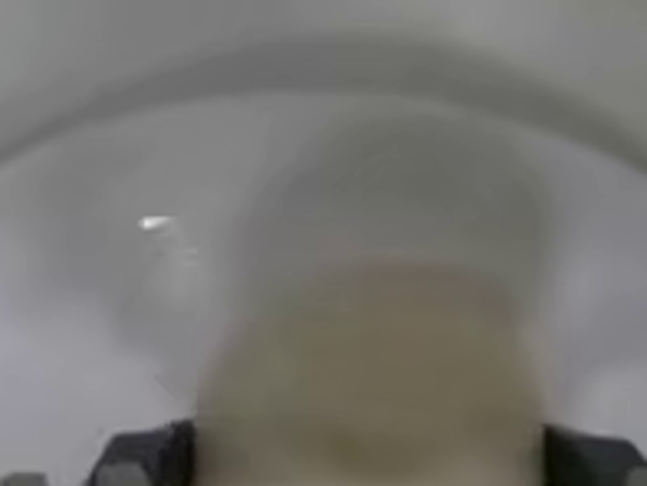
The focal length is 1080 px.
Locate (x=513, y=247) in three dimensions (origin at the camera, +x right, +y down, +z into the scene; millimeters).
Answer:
(45, 1, 254)

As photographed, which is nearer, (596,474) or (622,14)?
(596,474)

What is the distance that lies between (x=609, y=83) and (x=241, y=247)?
10.6cm

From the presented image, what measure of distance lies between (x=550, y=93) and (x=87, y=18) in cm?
12.1

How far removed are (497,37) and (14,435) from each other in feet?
0.509

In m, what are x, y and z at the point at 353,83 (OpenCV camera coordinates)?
(0.008, -0.041, 0.275)

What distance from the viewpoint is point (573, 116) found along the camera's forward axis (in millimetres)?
277

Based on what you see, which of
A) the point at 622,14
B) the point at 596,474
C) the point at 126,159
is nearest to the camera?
the point at 596,474

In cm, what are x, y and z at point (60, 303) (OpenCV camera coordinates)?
(-6.1, 1.4, 24.9)

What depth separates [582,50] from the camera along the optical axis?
0.280 m

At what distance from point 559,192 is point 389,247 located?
4.2cm

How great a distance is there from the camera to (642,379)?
0.843ft

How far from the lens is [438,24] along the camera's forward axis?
0.279 meters

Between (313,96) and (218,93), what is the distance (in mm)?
35

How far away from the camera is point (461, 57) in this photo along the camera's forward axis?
278 mm

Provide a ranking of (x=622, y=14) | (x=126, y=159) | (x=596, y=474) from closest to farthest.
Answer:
(x=596, y=474), (x=126, y=159), (x=622, y=14)

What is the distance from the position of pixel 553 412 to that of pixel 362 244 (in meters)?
0.061

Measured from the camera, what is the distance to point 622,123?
278 mm

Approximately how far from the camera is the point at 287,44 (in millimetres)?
275

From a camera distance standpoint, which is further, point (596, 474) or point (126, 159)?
point (126, 159)

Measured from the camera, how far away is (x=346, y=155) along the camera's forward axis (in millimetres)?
251

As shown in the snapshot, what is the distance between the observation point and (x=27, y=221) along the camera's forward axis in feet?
0.803
